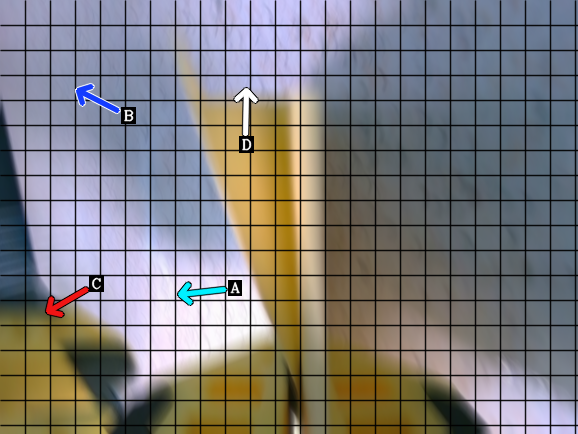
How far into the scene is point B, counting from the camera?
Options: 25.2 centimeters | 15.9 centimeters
25.2 centimeters
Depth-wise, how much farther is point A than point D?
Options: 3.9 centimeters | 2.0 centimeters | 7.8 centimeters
7.8 centimeters
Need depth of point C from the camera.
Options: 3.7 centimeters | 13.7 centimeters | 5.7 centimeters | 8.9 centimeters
13.7 centimeters
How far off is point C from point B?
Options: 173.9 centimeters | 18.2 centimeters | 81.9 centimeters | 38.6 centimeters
18.2 centimeters
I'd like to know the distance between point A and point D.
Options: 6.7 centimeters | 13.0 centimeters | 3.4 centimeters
13.0 centimeters
